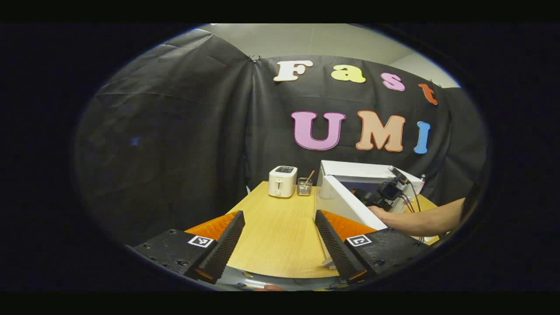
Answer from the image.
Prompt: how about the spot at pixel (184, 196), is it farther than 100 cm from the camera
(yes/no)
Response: No.

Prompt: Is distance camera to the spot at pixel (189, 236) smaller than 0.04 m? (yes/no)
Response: No.

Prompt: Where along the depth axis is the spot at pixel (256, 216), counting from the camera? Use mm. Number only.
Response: 526

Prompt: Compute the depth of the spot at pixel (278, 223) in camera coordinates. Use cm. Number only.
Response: 48.7

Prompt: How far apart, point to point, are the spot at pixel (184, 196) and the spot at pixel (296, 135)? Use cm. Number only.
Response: 71.4

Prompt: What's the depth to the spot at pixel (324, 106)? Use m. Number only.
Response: 0.746

